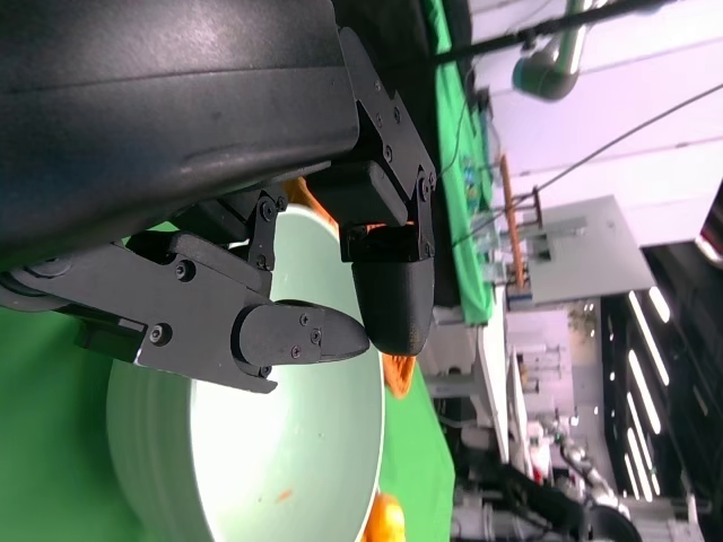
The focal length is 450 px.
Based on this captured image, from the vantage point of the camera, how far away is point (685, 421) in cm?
458.6

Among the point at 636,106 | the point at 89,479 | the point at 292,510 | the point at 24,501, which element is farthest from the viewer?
the point at 636,106

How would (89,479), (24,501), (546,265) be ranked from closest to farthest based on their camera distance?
1. (24,501)
2. (89,479)
3. (546,265)

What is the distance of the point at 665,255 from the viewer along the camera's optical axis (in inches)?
198.41

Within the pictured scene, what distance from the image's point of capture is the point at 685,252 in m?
4.79

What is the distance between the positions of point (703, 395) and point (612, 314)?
3.835ft

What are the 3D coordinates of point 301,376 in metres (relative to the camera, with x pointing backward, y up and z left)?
(-0.329, -0.077, 0.051)

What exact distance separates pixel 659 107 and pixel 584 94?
31.3 cm

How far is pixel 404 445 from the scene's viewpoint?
2.125 ft

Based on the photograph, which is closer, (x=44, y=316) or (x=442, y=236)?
(x=44, y=316)

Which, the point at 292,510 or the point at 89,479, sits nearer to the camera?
the point at 89,479

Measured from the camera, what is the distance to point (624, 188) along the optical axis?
2.03 meters

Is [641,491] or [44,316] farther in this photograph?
[641,491]

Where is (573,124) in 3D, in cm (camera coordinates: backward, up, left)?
(-191.2, 64.2, -88.6)

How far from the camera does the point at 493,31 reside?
1683 mm

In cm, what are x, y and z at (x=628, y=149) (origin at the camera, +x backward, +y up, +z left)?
(-187.8, 52.6, -111.0)

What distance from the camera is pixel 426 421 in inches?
30.19

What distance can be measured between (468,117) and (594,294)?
2.283 ft

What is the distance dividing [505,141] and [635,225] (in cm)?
81.3

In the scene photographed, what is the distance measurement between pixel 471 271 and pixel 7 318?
970mm

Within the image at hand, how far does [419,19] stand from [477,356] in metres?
0.91

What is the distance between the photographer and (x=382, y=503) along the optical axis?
0.41 meters

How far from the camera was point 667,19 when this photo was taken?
162.0cm
